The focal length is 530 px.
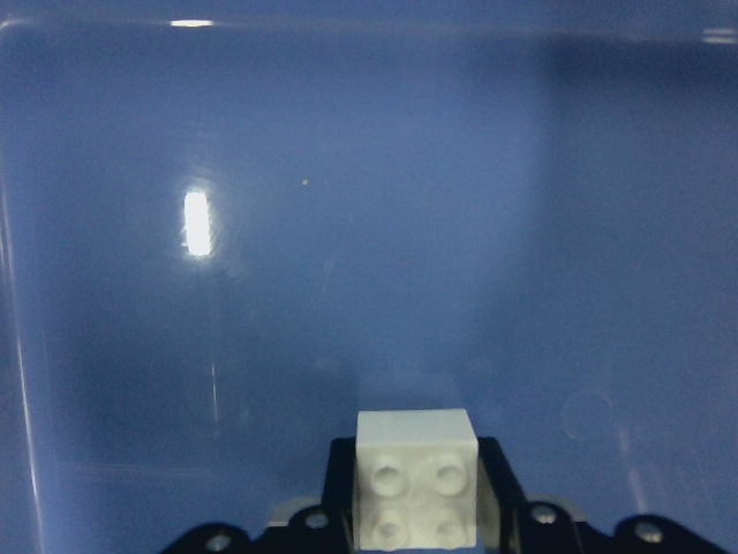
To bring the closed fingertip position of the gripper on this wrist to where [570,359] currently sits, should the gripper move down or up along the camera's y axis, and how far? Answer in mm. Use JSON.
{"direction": "up", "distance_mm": 33}

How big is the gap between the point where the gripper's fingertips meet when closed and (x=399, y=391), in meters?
0.024

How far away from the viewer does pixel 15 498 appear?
0.164 meters

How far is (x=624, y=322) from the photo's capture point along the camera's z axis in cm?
15.9

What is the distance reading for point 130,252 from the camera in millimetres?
154

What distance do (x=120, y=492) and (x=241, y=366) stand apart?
0.059 meters

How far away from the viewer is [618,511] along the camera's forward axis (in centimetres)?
17.2

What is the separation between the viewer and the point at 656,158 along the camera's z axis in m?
0.149

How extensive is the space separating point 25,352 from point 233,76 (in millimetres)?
102

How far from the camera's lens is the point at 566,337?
6.28 inches

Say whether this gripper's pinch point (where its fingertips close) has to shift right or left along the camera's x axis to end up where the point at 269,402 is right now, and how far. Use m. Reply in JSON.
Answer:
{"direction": "left", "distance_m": 0.044}

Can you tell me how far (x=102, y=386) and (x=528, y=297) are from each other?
13.1 cm

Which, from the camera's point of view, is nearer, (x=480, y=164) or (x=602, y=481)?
(x=480, y=164)

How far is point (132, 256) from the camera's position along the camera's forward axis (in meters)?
0.154

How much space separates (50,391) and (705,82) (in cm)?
20.8

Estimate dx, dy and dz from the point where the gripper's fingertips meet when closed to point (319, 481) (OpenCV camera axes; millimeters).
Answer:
(-29, 7, 9)

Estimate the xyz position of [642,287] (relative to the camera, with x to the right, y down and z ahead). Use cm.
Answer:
(7.9, 0.3, 15.6)

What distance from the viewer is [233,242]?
15.3 centimetres

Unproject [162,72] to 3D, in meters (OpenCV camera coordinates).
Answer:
(-0.056, -0.055, 0.143)

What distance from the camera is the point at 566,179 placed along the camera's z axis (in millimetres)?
150

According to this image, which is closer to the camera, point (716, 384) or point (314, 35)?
point (314, 35)

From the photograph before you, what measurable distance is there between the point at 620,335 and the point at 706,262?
3.2 centimetres

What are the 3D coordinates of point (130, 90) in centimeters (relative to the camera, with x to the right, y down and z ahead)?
(-6.5, -5.1, 14.4)

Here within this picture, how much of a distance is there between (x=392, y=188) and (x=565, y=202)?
49 mm
